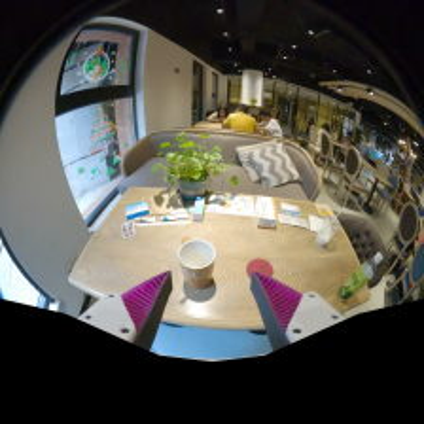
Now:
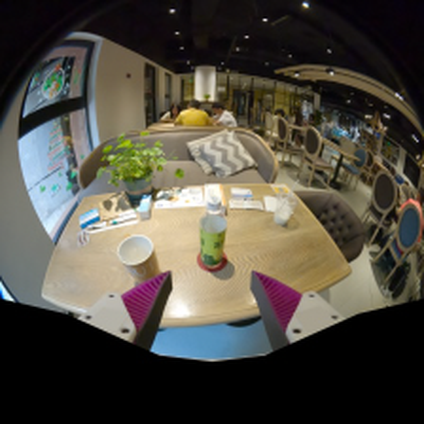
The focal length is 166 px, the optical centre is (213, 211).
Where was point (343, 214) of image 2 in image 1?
[372, 242]
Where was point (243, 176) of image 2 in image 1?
[287, 190]
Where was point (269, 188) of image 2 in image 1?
[314, 207]
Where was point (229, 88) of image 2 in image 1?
[275, 94]
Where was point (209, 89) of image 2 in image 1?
[255, 94]
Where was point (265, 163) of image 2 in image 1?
[310, 180]
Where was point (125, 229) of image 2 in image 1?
[177, 228]
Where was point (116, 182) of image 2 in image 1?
[171, 180]
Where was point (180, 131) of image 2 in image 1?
[229, 135]
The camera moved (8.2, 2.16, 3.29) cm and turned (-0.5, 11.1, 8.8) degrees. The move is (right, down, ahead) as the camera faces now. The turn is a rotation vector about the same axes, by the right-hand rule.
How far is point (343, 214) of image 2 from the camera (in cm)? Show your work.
Same point in image 1: (372, 242)
Lens distortion: too large to triangulate
Estimated depth: about 81.8 cm
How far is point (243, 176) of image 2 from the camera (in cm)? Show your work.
Same point in image 1: (287, 190)
Lens distortion: too large to triangulate
Estimated depth: about 137.0 cm
